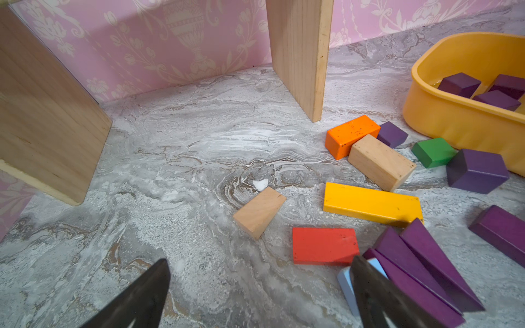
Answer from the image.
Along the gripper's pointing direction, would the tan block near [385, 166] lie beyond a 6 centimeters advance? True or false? True
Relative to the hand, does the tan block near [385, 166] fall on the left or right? Right
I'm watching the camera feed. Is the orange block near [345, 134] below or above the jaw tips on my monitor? Above
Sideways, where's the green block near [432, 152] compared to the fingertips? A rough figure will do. Right: 20 centimeters
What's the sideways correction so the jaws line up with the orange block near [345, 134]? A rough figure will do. Right: 11 centimeters
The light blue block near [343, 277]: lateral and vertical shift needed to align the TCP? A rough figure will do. Right: 7 centimeters; down: 6 centimeters
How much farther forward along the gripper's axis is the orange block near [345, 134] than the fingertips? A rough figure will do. Approximately 16 centimeters
